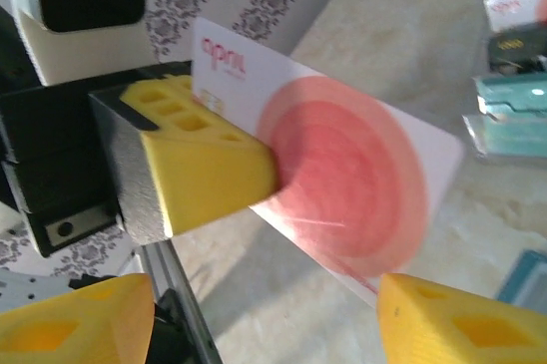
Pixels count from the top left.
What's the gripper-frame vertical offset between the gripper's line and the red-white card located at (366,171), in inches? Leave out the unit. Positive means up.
1
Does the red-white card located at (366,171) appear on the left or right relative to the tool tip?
right
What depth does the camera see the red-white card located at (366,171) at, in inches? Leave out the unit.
4
